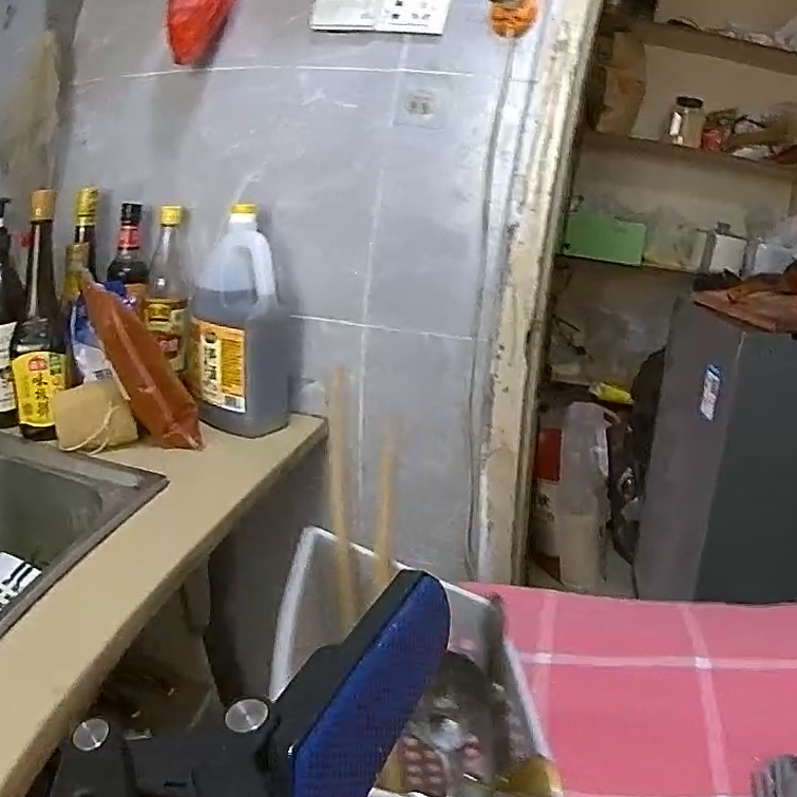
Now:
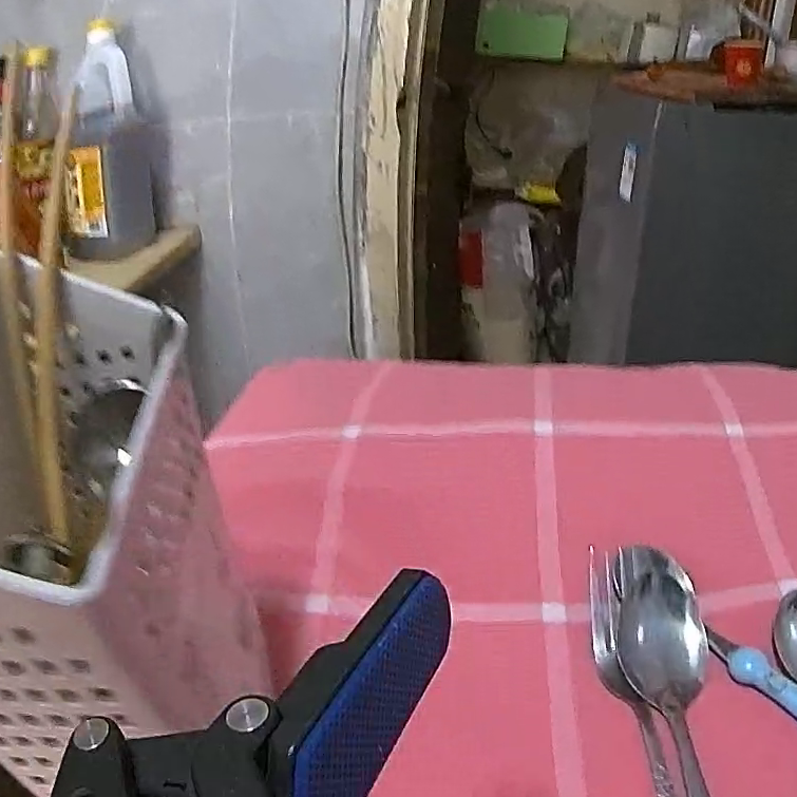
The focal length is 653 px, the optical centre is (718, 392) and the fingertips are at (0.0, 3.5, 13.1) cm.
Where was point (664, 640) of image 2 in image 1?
out of view
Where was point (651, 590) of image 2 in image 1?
out of view
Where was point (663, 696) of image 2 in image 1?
out of view
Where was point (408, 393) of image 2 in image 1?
[584, 626]
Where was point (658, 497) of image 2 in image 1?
[794, 717]
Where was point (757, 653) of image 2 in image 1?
out of view
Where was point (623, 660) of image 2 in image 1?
out of view
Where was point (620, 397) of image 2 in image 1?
[756, 636]
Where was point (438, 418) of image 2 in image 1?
[615, 651]
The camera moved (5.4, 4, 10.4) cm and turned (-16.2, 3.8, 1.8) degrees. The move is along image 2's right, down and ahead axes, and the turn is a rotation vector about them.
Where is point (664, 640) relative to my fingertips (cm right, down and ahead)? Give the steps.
Same point in image 1: out of view, so can't triangulate
Depth ≈ 23.0 cm
Right of the camera ≈ -2.0 cm
Down from the camera ≈ 9.3 cm
Offset = (right, down, depth) - fingertips = (-2.0, 9.3, 23.0) - (0.0, 3.5, 13.1) = (-2.0, 5.8, 9.9) cm
Between the fingers? no
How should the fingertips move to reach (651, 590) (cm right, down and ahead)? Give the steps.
Same point in image 1: out of view, so can't triangulate
Depth ≈ 24.7 cm
Right of the camera ≈ -2.6 cm
Down from the camera ≈ 7.8 cm
Offset = (right, down, depth) - fingertips = (-2.6, 7.8, 24.7) - (0.0, 3.5, 13.1) = (-2.6, 4.3, 11.6) cm
Between the fingers? no
